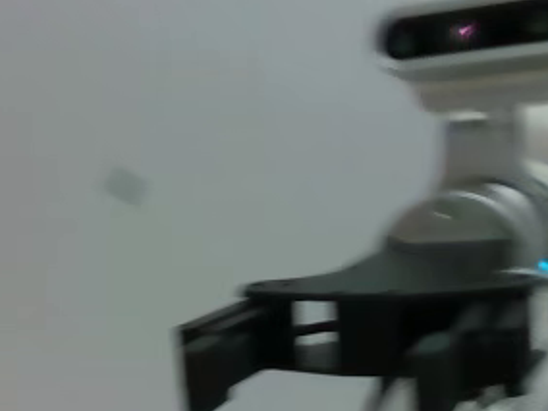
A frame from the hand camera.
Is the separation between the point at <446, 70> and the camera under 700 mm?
Yes

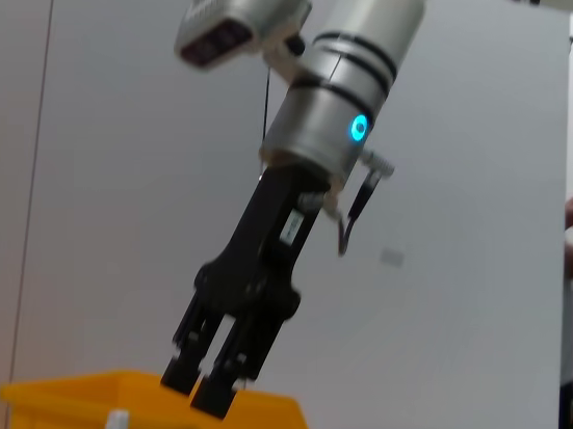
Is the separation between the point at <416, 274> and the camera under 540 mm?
No

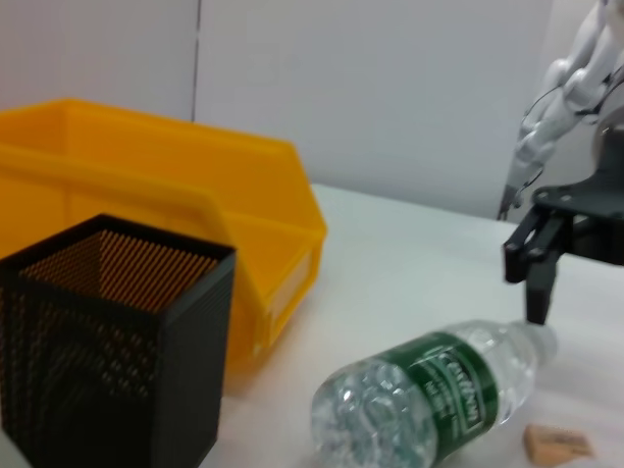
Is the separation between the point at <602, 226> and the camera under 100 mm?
No

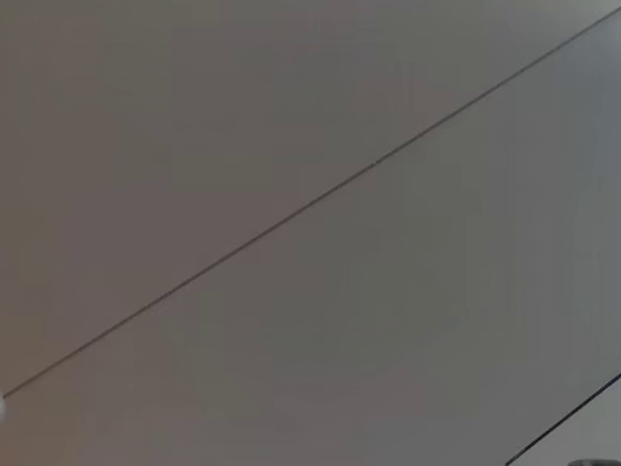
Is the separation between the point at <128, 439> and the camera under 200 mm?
No

